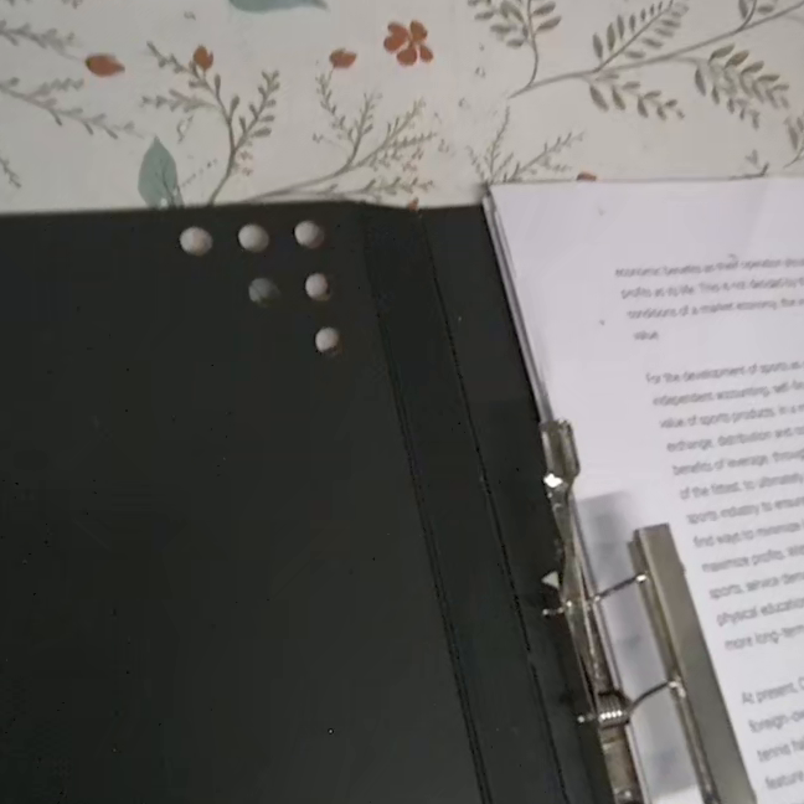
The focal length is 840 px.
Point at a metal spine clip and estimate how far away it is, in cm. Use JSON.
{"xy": [691, 686], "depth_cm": 18.6}
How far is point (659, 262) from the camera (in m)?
0.254
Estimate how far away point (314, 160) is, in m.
0.240
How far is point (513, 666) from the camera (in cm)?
20.1
